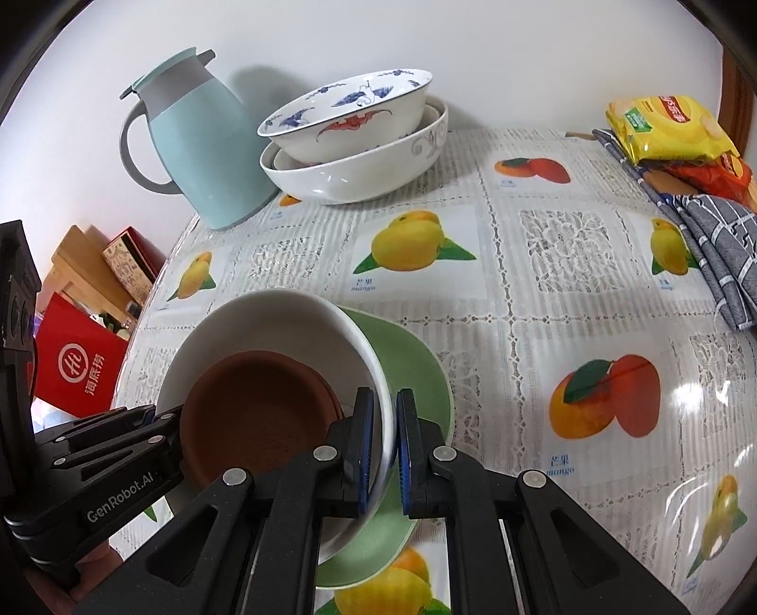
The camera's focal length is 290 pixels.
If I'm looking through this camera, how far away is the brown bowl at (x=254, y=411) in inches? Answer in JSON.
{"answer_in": 4.8}
